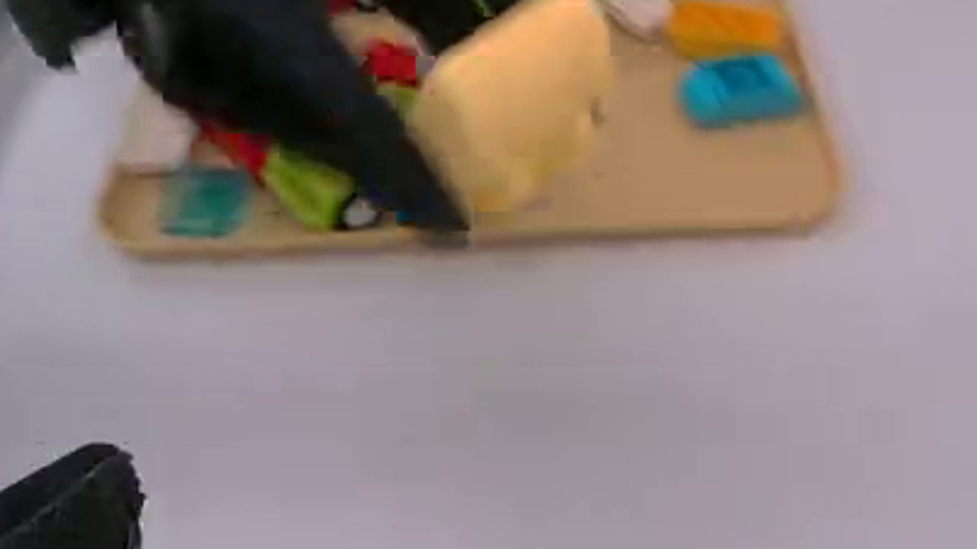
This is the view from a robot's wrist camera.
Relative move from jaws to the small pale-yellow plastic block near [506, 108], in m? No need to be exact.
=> Left by 0.02 metres; up by 0.01 metres; forward by 0.08 metres.
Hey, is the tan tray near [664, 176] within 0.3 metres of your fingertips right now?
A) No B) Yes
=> A
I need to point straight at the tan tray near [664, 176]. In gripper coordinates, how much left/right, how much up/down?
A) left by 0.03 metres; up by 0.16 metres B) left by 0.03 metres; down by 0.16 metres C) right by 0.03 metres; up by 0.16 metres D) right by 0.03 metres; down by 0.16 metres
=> D
